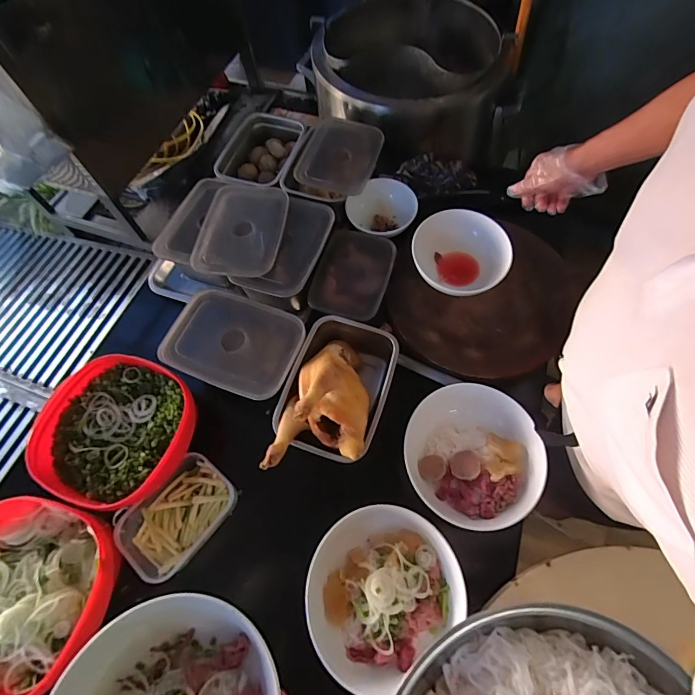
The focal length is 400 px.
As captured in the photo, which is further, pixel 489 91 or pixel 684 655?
pixel 489 91

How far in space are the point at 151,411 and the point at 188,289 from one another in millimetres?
245

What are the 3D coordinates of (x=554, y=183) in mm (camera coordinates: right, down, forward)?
(330, -263, 599)

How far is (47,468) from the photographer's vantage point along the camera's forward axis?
2.023 ft

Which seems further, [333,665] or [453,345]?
[453,345]

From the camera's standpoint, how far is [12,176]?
112.7 cm

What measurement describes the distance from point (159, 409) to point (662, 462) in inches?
24.83

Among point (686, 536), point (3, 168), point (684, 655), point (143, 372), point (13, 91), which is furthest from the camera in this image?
point (3, 168)

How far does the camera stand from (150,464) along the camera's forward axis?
2.040 feet

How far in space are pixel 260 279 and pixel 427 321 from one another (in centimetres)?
30.1

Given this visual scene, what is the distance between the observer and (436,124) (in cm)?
87.1

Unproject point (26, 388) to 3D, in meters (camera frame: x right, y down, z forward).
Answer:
(-1.122, 0.130, 1.457)

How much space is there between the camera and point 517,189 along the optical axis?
2.186 feet

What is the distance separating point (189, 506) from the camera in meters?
0.62

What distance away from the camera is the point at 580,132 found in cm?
148.2

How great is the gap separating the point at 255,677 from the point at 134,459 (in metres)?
0.34

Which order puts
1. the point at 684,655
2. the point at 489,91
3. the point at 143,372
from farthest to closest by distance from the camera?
the point at 489,91 > the point at 143,372 > the point at 684,655

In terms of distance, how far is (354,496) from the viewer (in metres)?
0.84

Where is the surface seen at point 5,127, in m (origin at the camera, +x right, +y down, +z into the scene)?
(-0.906, -0.590, 1.030)

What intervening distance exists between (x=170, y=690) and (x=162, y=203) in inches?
64.40

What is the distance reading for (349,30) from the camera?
36.73 inches

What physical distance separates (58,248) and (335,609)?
1.83m

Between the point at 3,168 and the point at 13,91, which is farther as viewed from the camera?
the point at 3,168
